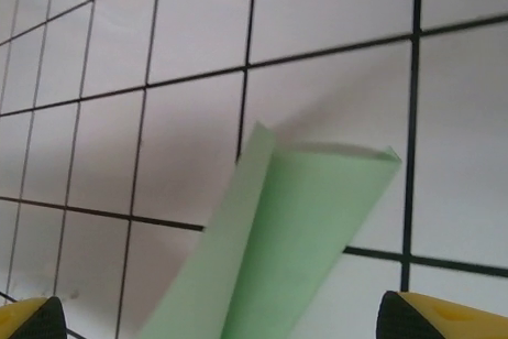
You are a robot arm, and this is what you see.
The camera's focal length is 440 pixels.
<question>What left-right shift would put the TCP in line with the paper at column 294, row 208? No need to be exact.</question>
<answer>right 4 cm</answer>
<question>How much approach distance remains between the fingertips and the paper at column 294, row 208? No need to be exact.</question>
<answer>12 cm</answer>
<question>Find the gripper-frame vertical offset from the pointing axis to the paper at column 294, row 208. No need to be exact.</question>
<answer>down 5 cm</answer>
